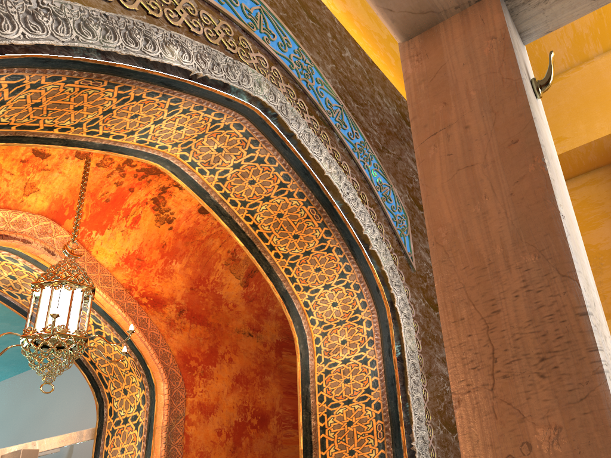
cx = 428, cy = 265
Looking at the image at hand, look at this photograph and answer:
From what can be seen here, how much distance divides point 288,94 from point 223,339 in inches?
158

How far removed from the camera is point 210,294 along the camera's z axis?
23.1ft

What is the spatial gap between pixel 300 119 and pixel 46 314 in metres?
2.60

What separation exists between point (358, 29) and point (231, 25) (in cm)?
258

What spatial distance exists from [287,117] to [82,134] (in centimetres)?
140

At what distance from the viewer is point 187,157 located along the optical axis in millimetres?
4257

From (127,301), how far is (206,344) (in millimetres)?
1202

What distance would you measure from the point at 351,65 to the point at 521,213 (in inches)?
216

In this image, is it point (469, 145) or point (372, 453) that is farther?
point (372, 453)

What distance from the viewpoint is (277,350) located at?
7987 millimetres

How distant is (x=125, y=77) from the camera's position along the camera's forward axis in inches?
119

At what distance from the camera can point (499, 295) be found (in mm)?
877

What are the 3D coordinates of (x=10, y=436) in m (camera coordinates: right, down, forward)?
(-6.69, 2.76, 8.19)

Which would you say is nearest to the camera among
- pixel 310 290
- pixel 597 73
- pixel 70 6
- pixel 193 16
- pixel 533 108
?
pixel 533 108

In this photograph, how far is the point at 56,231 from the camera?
208 inches

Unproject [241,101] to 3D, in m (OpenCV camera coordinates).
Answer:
(-1.40, -1.22, 3.77)

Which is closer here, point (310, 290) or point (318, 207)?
point (318, 207)

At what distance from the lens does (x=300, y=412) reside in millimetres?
4947

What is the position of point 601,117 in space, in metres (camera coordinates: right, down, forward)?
(2.27, -1.96, 6.73)

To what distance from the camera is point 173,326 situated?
21.1 ft

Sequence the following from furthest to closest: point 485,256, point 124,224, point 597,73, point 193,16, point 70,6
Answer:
point 597,73 → point 124,224 → point 193,16 → point 70,6 → point 485,256

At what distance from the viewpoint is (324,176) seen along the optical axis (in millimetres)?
4494

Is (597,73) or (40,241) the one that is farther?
(597,73)
